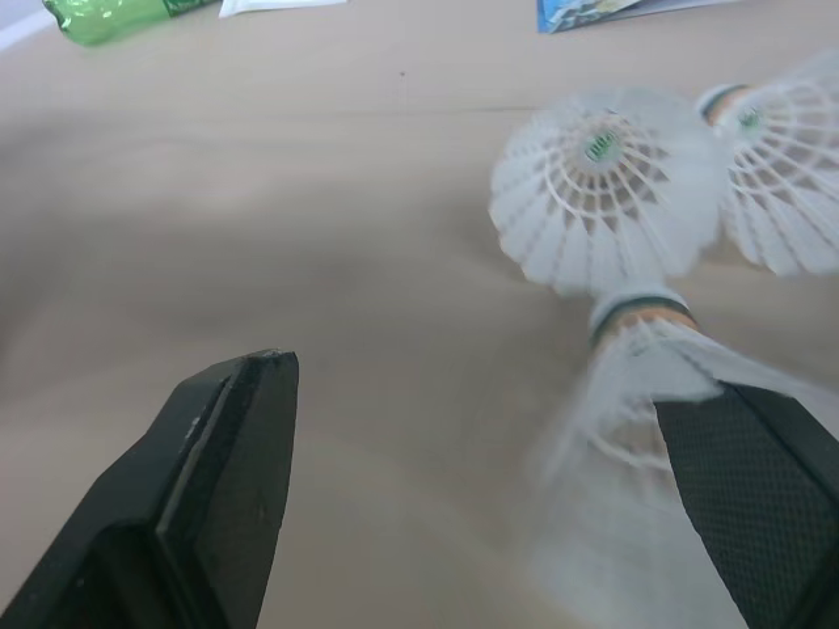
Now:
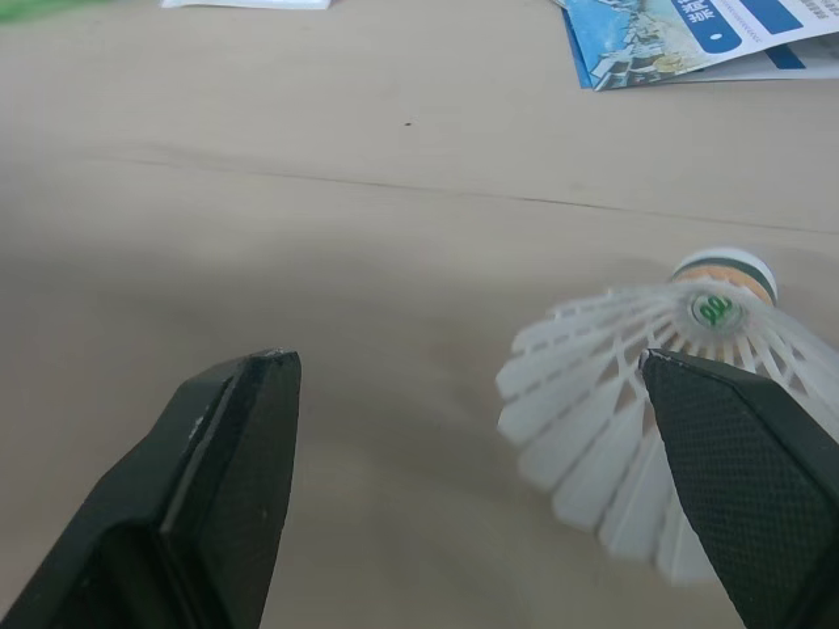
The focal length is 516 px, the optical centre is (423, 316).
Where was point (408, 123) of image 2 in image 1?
[402, 73]
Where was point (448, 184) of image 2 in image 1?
[430, 110]
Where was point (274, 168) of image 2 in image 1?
[301, 114]
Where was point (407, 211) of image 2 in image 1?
[399, 130]
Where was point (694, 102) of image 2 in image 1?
[626, 33]
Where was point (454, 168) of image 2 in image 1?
[435, 99]
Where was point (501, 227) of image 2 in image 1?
[466, 132]
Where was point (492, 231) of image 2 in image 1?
[459, 135]
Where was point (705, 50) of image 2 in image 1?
out of view
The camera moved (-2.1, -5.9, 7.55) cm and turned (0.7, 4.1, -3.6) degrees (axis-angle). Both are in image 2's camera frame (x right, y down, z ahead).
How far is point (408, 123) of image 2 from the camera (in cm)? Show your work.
Match in image 1: (402, 73)
Lens distortion: small
Corrected for the turn = (402, 73) rotated by (-0.7, -4.1, 3.6) degrees = (380, 78)
Disparity in y = 78 - 123 = -45 px
Pixels from centre = 78 - 316 = -238 px
Depth = (focal length · move down - pixels from centre · move ahead) / disparity = (516 · (-5.9) - (-238) · 7.55) / (-45) = (-3044.4 - (-1796.9)) / (-45) = -1247.5 / (-45) = 27.7 cm
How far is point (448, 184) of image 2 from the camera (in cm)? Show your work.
Match in image 1: (430, 110)
Lens distortion: small
Corrected for the turn = (430, 110) rotated by (-0.7, -4.1, 3.6) degrees = (406, 117)
Disparity in y = 117 - 184 = -67 px
Pixels from centre = 117 - 316 = -199 px
Depth = (focal length · move down - pixels from centre · move ahead) / disparity = (516 · (-5.9) - (-199) · 7.55) / (-67) = (-3044.4 - (-1502.45)) / (-67) = -1541.95 / (-67) = 23.0 cm
